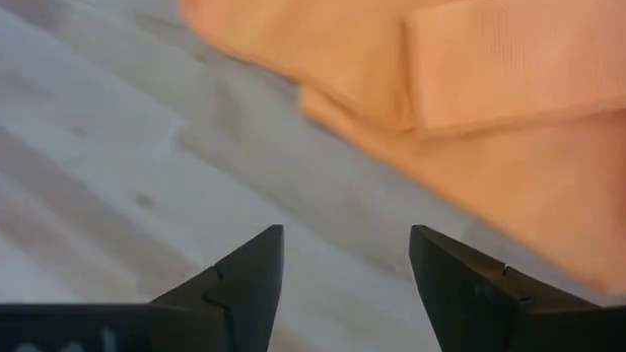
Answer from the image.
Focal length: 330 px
The photo places point (202, 157) at a depth of 25.0 cm.
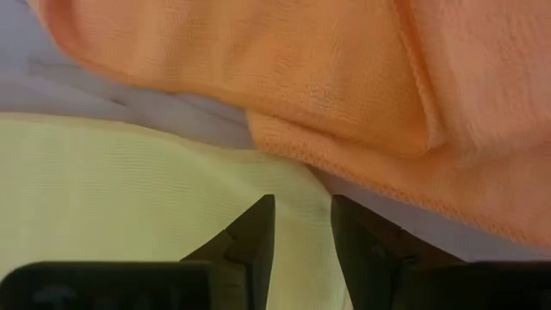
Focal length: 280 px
The photo places point (503, 27) at a depth of 8.5 cm.
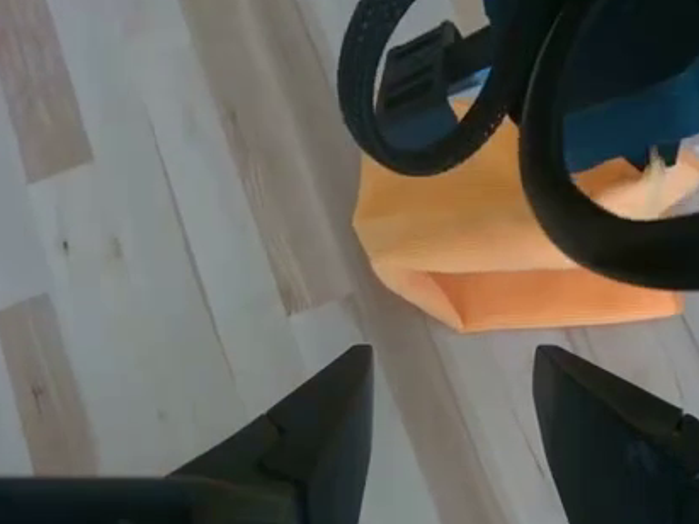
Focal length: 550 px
The photo places point (172, 409) at a depth of 34.7 cm.
